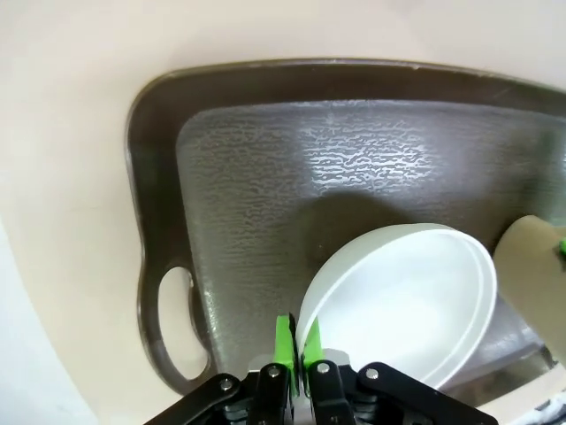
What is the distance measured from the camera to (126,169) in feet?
0.535

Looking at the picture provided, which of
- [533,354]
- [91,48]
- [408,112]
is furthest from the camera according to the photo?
[533,354]

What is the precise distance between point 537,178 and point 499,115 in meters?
0.082

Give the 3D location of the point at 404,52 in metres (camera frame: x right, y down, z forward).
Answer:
(0.078, -0.103, 0.169)

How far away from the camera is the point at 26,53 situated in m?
0.130

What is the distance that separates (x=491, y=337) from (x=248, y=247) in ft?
0.865

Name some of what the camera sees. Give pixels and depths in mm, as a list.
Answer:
- dark brown plastic tray (257, 169): 174 mm
- small white round bowl (407, 302): 175 mm

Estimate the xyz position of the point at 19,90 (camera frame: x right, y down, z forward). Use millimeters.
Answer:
(-155, -77, 136)

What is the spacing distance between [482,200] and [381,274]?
0.117m

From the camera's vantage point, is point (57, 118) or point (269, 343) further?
point (269, 343)

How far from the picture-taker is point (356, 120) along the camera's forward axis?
0.175m

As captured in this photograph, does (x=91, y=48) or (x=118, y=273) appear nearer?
(x=91, y=48)

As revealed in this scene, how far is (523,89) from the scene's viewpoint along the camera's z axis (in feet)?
0.620

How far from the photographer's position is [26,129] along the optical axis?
5.67 inches

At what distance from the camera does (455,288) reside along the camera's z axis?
16.7 centimetres

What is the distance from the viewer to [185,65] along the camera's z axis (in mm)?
152

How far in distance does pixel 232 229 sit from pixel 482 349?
27.6 cm

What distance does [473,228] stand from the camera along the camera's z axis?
217mm
